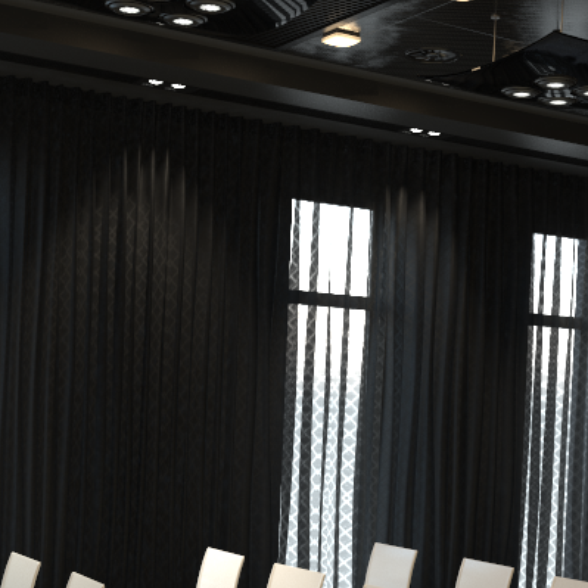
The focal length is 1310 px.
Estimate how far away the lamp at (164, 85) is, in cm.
816.0
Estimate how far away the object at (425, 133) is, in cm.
924.5
